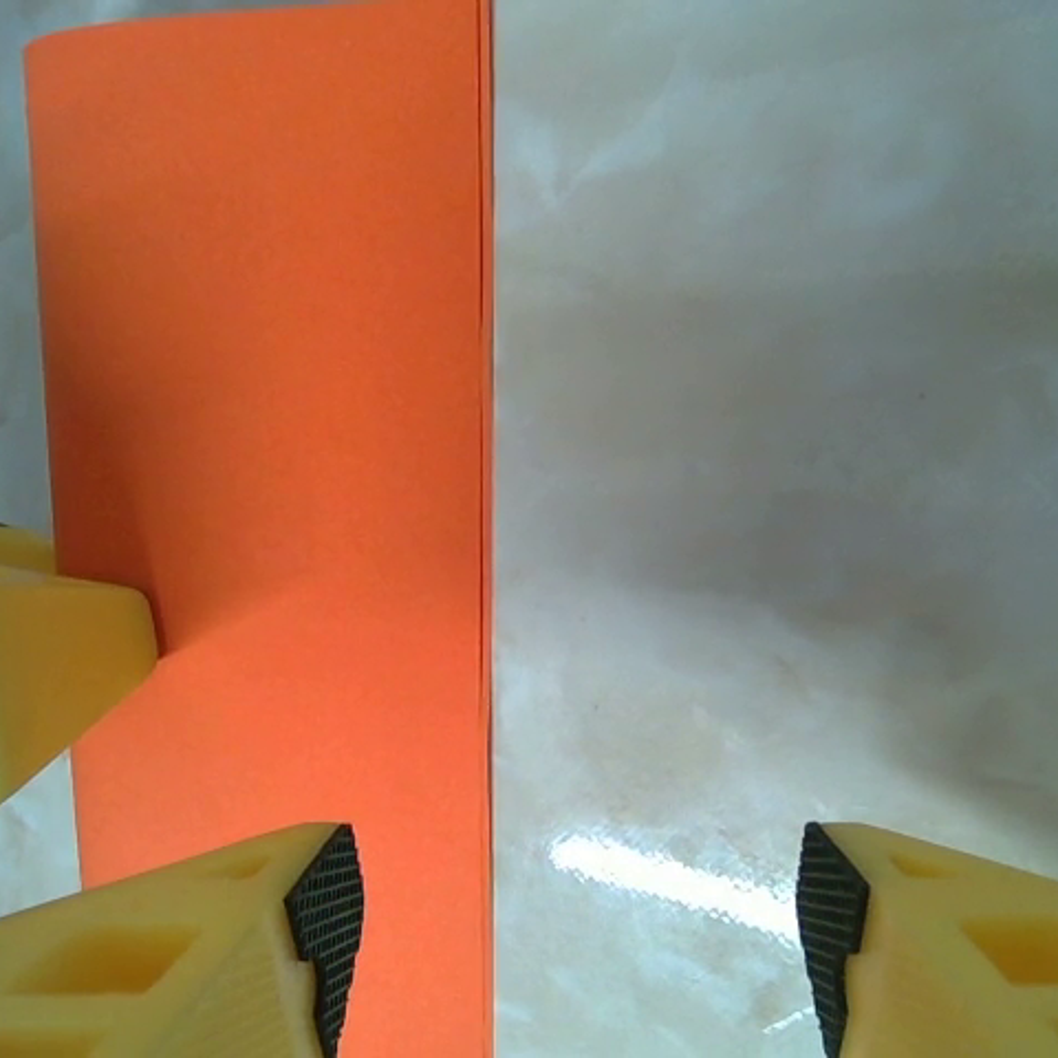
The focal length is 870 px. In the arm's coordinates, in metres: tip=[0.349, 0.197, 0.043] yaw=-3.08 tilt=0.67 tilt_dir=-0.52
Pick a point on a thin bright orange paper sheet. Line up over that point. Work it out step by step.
Thin bright orange paper sheet: pixel (263, 219)
Where the gripper would land: (709, 772)
Offset right in the image ≈ -0.079 m
Offset up in the image ≈ 0.084 m
Image right, in the arm's axes = (cos(yaw), sin(yaw)) = (cos(-3.08), sin(-3.08)) = (-0.998, -0.062)
Image up, in the arm's axes = (-sin(yaw), cos(yaw)) = (0.062, -0.998)
Move = offset right × image right + offset up × image up = -0.079 × (-0.998, -0.062) + 0.084 × (0.062, -0.998) = (0.084, -0.079) m
New position = tip + move = (0.349, 0.197) + (0.084, -0.079) = (0.433, 0.118) m
Length of the move = √(0.084² + (-0.079)²) = 0.115 m
Lined up before moving (within 0.02 m)? 0.115 ≥ 0.02, so no
